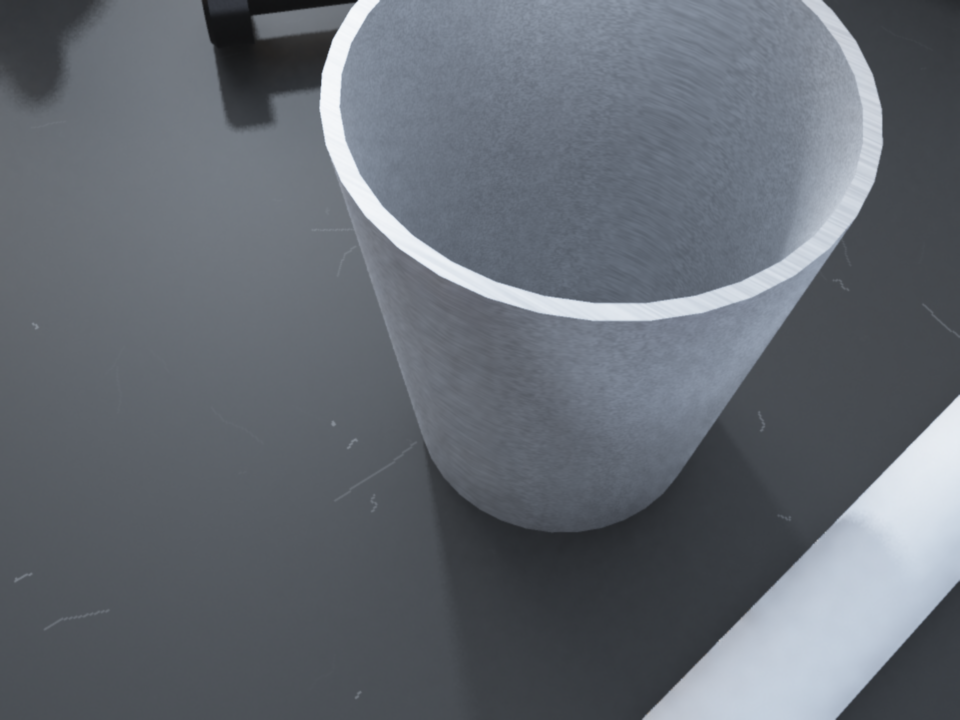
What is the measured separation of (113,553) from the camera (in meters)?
0.263

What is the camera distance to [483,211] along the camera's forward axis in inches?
10.59

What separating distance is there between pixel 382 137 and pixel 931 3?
21.0 centimetres

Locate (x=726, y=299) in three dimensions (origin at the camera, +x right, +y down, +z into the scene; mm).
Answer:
(35, -9, 178)

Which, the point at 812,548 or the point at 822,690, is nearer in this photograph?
the point at 822,690

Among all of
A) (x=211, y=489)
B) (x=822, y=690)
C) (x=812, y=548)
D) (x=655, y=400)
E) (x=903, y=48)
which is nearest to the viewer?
(x=655, y=400)

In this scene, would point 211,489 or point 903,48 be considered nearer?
point 211,489

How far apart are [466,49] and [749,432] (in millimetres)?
109

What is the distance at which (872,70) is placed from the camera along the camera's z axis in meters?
0.345

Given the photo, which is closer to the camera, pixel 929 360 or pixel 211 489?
pixel 211 489

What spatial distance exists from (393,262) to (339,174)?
0.052 ft

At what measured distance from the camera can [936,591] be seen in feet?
0.790

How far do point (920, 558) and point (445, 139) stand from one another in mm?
124

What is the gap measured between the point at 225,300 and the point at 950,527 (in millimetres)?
170

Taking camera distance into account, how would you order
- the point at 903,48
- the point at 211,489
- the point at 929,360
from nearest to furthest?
the point at 211,489
the point at 929,360
the point at 903,48

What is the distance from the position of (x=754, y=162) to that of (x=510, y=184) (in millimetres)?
55

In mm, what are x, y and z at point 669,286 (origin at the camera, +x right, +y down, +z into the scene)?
(42, -16, 277)

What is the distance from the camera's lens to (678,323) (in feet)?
0.586

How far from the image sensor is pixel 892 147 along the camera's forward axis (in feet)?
1.081

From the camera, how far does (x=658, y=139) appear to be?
25.4 centimetres

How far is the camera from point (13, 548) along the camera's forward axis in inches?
10.34

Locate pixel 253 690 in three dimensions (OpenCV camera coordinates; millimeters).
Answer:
(-45, 66, 247)

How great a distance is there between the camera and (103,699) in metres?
0.246
